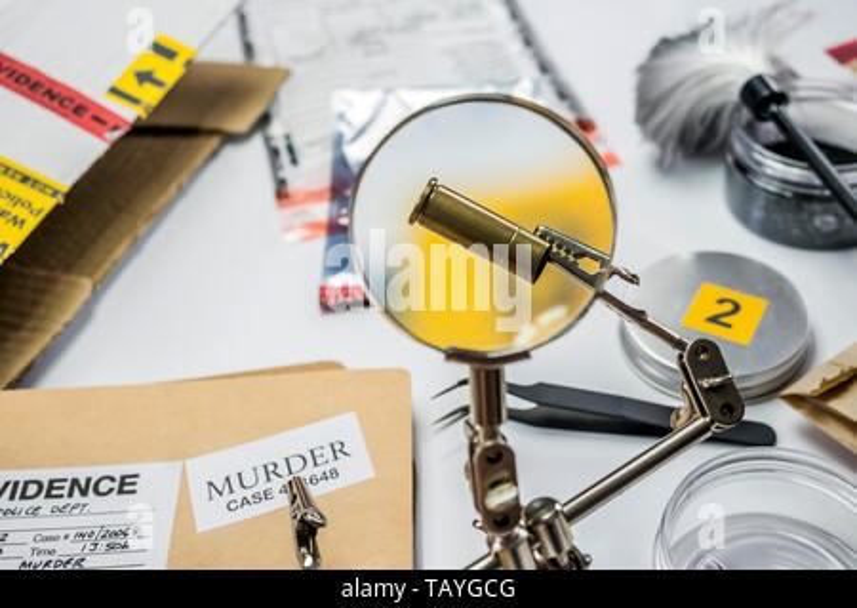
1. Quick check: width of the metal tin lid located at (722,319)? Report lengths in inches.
Around 2.5 inches, I'd say.
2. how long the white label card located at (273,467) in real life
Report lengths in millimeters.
close to 57 millimeters
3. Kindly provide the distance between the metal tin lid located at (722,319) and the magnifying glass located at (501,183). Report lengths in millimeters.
Roughly 135 millimeters in a straight line.
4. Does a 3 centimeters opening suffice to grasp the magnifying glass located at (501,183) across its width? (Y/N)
N
